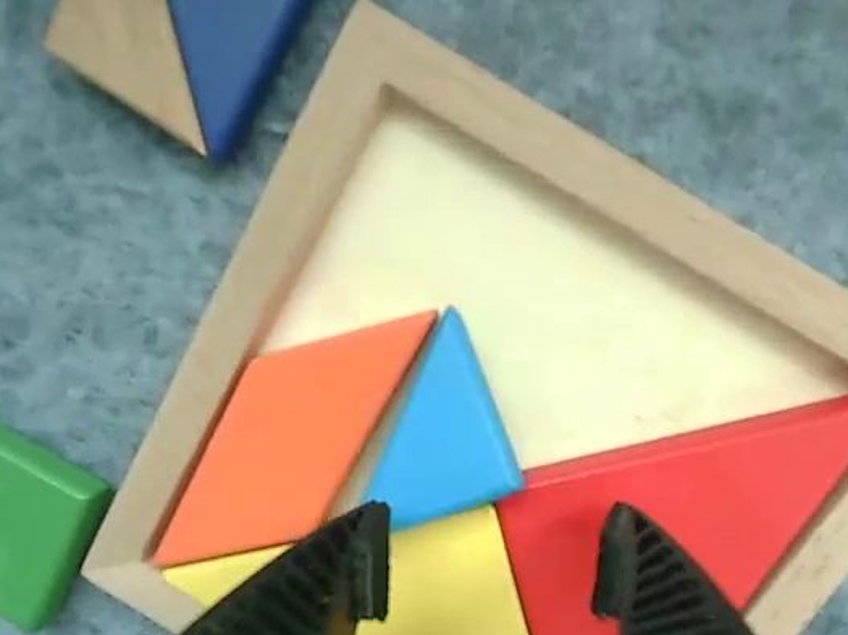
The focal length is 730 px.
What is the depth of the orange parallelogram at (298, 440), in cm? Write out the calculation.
Real size ≈ 2.6 cm
Edge pixels: (229, 399), (350, 470)
Size in the image = √((350 − 229)² + (470 − 399)²) = 140 px
Distance from the camera = focal length × real size ÷ size in the image = 730 × 2.6 ÷ 140 = 13.6 cm
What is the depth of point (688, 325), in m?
0.126
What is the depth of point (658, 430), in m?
0.131
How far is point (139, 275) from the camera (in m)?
0.141
